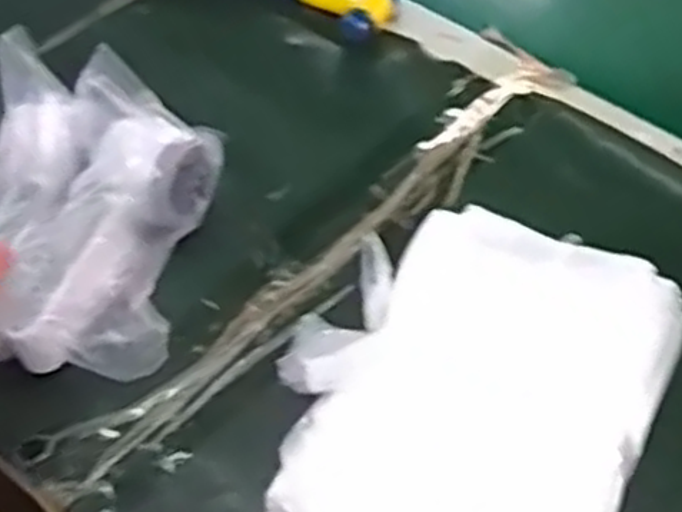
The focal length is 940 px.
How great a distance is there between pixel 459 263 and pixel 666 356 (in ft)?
0.405

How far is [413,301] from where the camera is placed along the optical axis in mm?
503

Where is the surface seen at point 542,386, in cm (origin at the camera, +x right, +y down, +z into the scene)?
(10.3, 6.7, 46.7)

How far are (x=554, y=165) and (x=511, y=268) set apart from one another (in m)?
0.135

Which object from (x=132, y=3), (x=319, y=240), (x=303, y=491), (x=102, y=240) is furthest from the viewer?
(x=132, y=3)

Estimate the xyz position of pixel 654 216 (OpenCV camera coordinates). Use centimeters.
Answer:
(20.2, -2.6, 58.3)

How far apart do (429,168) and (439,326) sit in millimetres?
170

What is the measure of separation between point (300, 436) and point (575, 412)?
13.7 cm

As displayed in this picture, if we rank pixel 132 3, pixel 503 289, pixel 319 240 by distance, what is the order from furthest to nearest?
pixel 132 3 → pixel 319 240 → pixel 503 289

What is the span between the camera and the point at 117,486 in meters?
0.505

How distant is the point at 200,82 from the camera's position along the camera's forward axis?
0.696 meters

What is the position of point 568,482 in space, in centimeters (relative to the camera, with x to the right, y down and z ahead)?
(11.0, 11.0, 44.1)

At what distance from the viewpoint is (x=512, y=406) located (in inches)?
18.28

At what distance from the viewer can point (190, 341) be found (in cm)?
56.2

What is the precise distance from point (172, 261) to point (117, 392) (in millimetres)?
95

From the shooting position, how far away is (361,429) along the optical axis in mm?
466

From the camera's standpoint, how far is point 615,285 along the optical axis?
499 mm

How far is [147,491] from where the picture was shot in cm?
50.6

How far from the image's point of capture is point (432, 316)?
0.495 meters

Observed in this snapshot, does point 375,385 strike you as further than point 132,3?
No

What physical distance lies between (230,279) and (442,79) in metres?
0.224

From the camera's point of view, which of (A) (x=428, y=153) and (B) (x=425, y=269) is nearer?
(B) (x=425, y=269)

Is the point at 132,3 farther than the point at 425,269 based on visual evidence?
Yes
